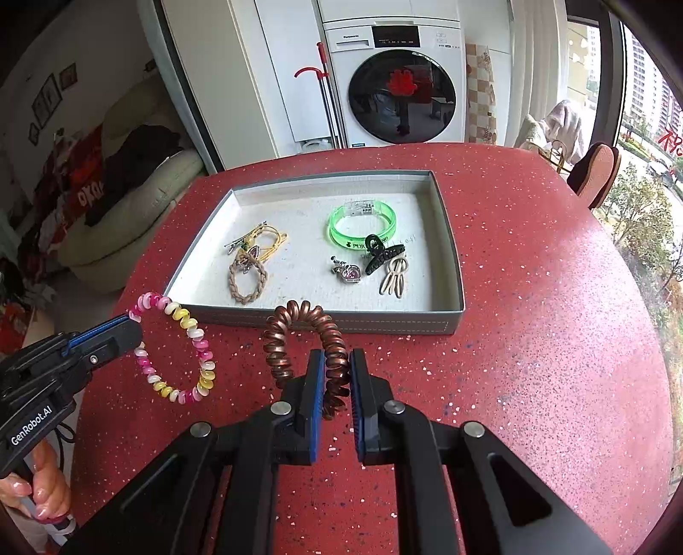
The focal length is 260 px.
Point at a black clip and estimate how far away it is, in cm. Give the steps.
Position in the image: (380, 253)
Endpoints: (368, 235), (386, 261)
Size in pixels = sqrt((386 - 368)**2 + (261 - 235)**2) = 32 px
True size ~ 3.1 cm
Distance from the camera = focal length * true size / size in pixels = 260 * 3.1 / 32 = 25.2 cm
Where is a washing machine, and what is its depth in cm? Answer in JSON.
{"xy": [399, 77], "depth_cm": 83.9}
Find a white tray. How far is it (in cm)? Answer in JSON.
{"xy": [299, 207], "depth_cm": 34.3}
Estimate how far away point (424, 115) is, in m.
0.971
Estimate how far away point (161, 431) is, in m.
0.188
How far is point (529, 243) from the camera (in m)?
0.242
